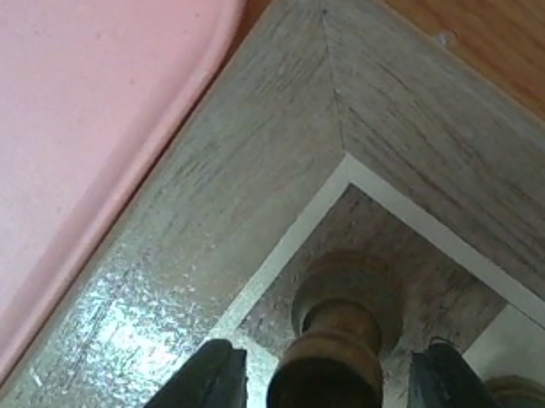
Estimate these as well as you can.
Is point (139, 229) nearer the camera than point (25, 226), or is it the reverse?
a. point (25, 226) b. point (139, 229)
b. point (139, 229)
Camera distance of point (146, 336)?
a. 9.4 inches b. 4.7 inches c. 2.3 inches d. 1.2 inches
b. 4.7 inches
Would point (448, 252) be more than 10 inches from the camera in this shot?
a. Yes b. No
b. No
What's the depth of point (363, 192) in this frame?
a. 29.7 inches b. 4.1 inches c. 15.4 inches d. 8.0 inches
b. 4.1 inches
At what distance from the camera does point (535, 156) appear?
a. 3.8 inches b. 5.7 inches c. 2.6 inches
a. 3.8 inches
What distance is point (425, 227) from the camera at?
a. 4.1 inches b. 2.6 inches
a. 4.1 inches
Based on this photo, what's the distance between point (146, 336) and point (139, 229)? Give it in inches.
0.7 inches
Estimate how far point (535, 156) lies from point (363, 192) in the physical scene.
a. 1.6 inches b. 1.0 inches c. 0.4 inches d. 0.6 inches
b. 1.0 inches
